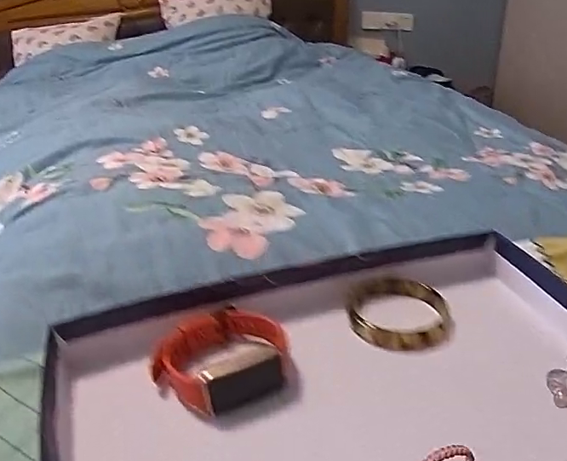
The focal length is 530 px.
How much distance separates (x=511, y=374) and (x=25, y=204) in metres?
0.633

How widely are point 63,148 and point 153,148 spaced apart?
0.558 ft

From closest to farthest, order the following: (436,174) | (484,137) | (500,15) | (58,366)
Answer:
1. (58,366)
2. (436,174)
3. (484,137)
4. (500,15)

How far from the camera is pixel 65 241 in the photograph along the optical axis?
1.727ft

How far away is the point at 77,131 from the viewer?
0.903m

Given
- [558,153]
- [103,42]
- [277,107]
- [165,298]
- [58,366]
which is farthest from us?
[103,42]

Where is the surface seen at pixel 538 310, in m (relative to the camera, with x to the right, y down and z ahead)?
(0.163, 0.048, 0.307)

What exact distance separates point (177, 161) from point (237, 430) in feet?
1.913

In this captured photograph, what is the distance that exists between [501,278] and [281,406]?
0.189 m

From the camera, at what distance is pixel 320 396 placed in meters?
0.252

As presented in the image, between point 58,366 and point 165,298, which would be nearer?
point 58,366

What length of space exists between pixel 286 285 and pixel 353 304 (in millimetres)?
42

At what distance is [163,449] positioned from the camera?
22.6cm

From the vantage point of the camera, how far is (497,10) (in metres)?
2.404

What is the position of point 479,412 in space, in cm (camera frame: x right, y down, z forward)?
(9.6, 8.9, 23.4)

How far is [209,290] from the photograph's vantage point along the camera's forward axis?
0.298 metres

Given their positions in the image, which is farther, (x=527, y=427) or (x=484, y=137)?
(x=484, y=137)

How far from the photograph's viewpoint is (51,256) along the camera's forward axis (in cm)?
50.6

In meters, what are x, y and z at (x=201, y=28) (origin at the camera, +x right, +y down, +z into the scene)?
(-0.331, -0.753, 1.837)

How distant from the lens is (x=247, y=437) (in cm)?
23.0

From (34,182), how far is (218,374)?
2.040ft

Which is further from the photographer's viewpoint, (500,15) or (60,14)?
(500,15)

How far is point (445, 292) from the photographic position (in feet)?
1.089
